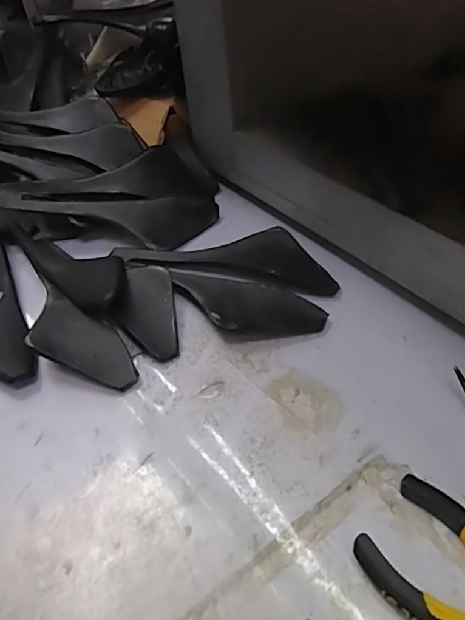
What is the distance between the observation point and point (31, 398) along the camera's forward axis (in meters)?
0.40

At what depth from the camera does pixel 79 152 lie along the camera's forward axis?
1.767ft

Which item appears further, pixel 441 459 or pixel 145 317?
pixel 145 317

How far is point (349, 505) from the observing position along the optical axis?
0.32 metres

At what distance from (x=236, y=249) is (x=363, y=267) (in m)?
0.12

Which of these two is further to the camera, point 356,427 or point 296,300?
point 296,300

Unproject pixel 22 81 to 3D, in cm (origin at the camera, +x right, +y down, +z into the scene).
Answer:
(-28.5, -31.0, 62.4)

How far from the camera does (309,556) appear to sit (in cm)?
29.6

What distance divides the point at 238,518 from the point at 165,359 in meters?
0.14

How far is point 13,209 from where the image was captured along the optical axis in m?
0.51

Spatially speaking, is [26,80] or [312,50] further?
[26,80]

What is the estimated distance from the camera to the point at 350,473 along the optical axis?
1.086 feet

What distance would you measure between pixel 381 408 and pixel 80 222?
35.8 cm

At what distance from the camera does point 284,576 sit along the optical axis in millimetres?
290

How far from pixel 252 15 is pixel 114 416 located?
0.42 meters

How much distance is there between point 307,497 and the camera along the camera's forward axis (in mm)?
321

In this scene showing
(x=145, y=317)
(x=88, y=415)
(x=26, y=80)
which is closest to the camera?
(x=88, y=415)

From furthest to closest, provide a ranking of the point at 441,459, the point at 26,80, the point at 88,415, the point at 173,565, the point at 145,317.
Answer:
1. the point at 26,80
2. the point at 145,317
3. the point at 88,415
4. the point at 441,459
5. the point at 173,565

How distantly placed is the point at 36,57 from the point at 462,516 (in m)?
0.76

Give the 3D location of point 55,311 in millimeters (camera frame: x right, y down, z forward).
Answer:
(-157, 0, 430)

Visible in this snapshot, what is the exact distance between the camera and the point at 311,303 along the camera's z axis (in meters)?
0.43

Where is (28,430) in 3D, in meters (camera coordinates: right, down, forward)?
(-0.155, 0.090, 0.377)

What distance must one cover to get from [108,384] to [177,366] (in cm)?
5.6
